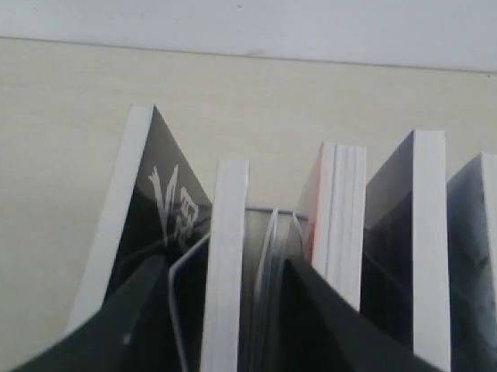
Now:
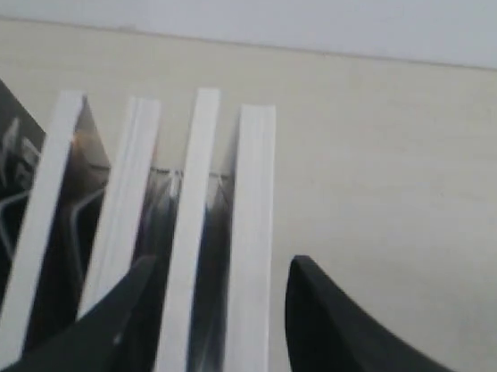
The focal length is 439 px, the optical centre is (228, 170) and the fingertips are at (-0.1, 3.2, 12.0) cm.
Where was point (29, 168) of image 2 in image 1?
[185, 221]
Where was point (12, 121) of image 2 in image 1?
[173, 169]
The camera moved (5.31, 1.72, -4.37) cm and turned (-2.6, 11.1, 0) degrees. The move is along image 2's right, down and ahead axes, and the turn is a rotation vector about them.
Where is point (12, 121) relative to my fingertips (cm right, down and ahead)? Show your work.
In image 1: (173, 169)
Lens distortion: small
With the camera's turn undone = (173, 169) rotated by (2.6, -11.1, 0) degrees = (83, 149)
Parallax in x = 83 - 12 = 71 px
Pixels from centre = 83 - 228 = -145 px
Depth = (focal length × move right - pixels from centre × move ahead) / parallax = (439 × 5.31 - (-145) × (-4.37)) / 71 = (2331.09 - 633.65) / 71 = 1697.44 / 71 = 23.9 cm
Right of the camera = (x - centre x) × depth / focal length = (12 - 228) × 23.9 / 439 = -11.8 cm
Down from the camera = (y - centre y) × depth / focal length = (121 - 170) × 23.9 / 439 = -2.7 cm
Offset = (right, down, depth) - fingertips = (-11.8, -2.7, 23.9) - (-0.1, 3.2, 12.0) = (-11.7, -5.9, 11.9) cm
Would closing now pinch that exact spot? no
